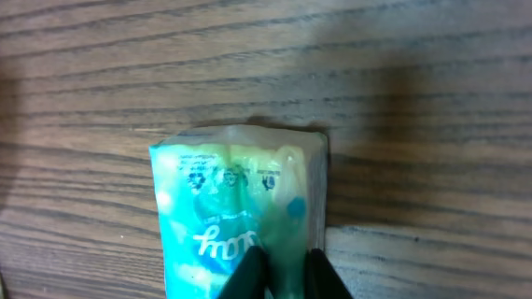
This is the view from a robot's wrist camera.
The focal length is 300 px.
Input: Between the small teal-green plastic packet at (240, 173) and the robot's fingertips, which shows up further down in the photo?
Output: The robot's fingertips.
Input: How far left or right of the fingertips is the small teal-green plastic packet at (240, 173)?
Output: Left 0.015 m.
